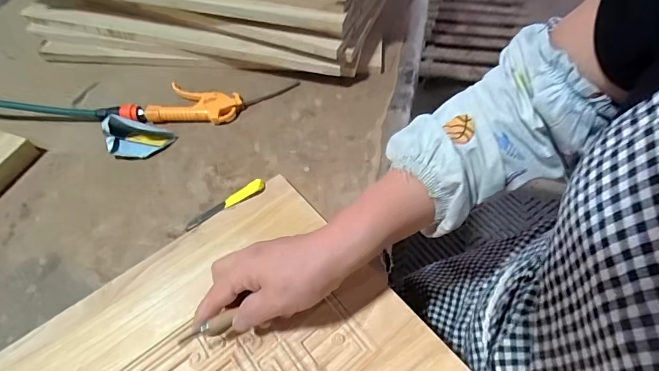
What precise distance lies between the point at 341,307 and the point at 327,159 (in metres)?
0.201

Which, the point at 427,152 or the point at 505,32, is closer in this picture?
the point at 427,152

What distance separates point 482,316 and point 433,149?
6.66 inches

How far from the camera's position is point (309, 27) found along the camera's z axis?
0.516 m

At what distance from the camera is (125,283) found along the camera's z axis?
0.389m

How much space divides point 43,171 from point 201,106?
225 mm

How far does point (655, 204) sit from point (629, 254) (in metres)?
0.025

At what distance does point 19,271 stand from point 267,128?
335mm

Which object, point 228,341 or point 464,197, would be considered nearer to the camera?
point 464,197

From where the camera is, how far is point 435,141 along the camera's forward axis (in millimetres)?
301

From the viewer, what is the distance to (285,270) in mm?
293

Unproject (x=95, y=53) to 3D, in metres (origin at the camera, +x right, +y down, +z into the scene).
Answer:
(-0.389, -0.219, 0.623)

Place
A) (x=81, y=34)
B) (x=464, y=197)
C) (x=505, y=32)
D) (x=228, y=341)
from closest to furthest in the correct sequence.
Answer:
(x=464, y=197), (x=228, y=341), (x=81, y=34), (x=505, y=32)

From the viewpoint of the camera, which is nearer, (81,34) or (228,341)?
(228,341)

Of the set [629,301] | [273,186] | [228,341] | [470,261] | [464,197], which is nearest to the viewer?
[629,301]

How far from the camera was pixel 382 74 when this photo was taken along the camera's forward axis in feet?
1.945

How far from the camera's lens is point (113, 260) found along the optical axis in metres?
0.424

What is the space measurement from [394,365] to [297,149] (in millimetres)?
290

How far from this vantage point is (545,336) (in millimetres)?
234

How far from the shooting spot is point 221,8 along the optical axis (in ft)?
1.743

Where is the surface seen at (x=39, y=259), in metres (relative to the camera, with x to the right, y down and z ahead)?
(-0.331, 0.084, 0.427)

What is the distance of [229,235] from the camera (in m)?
0.418

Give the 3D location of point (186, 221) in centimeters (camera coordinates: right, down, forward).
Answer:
(-17.2, 4.4, 45.2)
